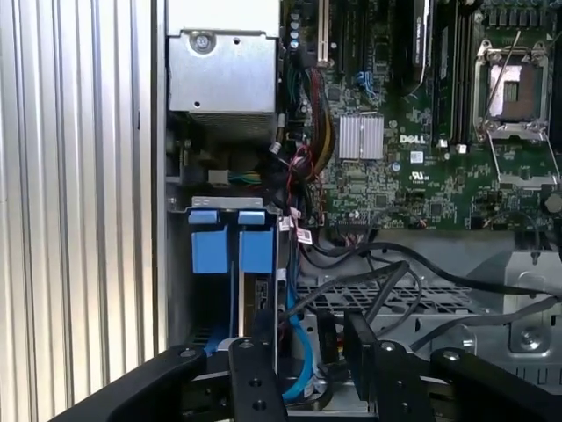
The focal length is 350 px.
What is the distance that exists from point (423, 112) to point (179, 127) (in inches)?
9.86

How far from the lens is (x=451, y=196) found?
14.24 inches

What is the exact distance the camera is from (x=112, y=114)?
14.18 inches

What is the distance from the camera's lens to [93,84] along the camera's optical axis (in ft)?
1.173

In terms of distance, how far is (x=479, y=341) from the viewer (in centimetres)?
28.5

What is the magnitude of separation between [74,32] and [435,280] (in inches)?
17.95

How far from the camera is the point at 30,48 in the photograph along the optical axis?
1.155ft

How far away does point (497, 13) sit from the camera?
348 mm

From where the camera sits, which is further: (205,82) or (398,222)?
(398,222)

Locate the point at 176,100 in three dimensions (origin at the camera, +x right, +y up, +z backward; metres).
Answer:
(-0.060, 0.067, -0.203)

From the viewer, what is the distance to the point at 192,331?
0.940ft

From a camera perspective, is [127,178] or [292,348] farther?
[127,178]

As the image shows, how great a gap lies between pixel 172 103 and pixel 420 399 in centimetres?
19.0

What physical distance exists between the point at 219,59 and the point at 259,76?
26mm

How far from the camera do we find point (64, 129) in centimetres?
35.8

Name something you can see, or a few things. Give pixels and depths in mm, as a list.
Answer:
- disk (255, 263): 220 mm

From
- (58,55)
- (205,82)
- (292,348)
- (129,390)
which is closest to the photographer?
(129,390)

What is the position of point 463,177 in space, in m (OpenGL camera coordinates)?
(0.190, 0.040, -0.359)
